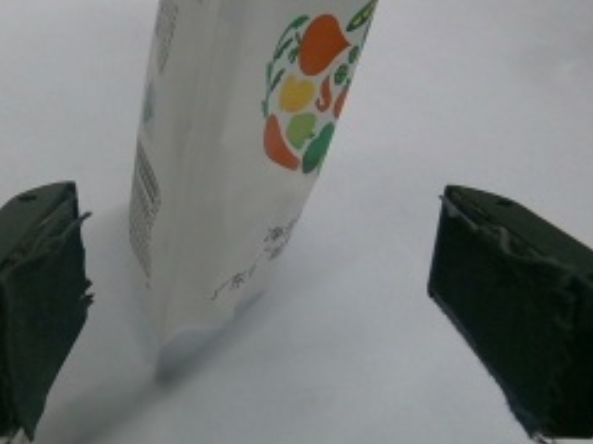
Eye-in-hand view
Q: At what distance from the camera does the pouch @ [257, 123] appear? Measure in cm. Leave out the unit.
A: 10.7
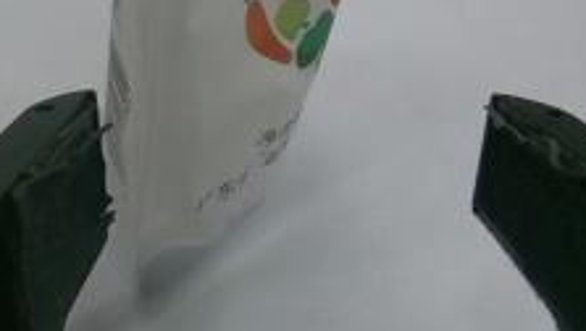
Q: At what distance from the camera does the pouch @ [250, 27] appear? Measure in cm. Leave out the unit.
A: 10.7
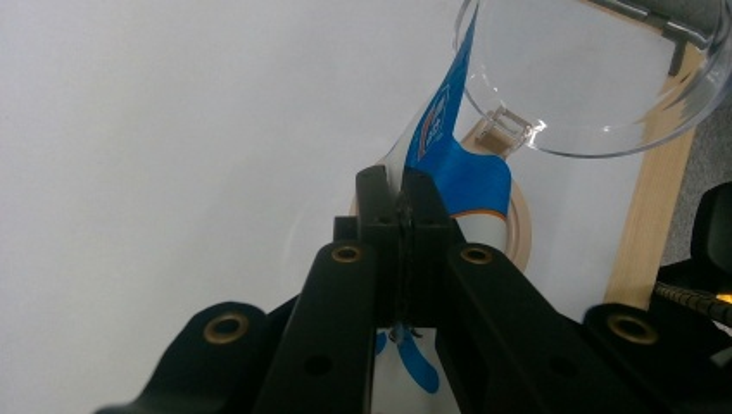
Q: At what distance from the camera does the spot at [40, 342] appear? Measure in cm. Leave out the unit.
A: 22.7
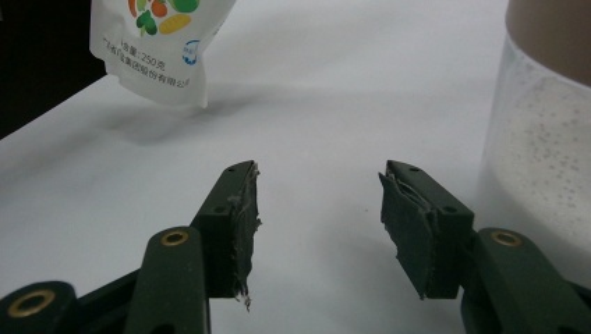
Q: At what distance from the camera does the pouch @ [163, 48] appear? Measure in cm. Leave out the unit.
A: 19.3
